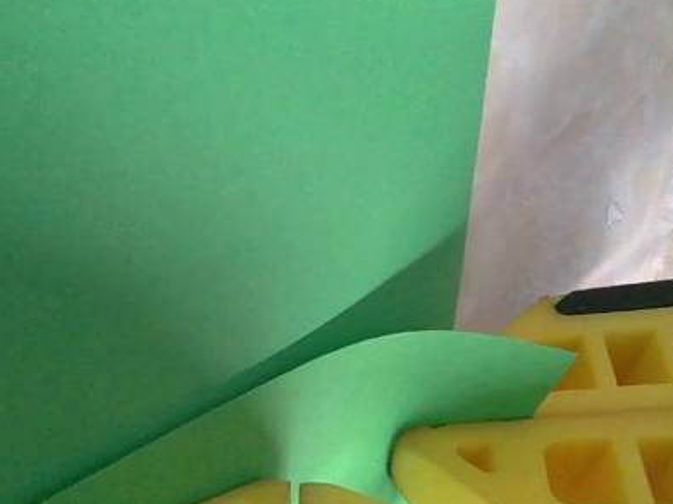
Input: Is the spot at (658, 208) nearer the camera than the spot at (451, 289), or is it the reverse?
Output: The spot at (451, 289).
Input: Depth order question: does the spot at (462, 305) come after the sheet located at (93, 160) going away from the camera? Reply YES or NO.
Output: YES.
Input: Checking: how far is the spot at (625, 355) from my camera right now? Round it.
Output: About 0.12 m.
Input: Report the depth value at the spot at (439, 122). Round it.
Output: About 0.10 m.
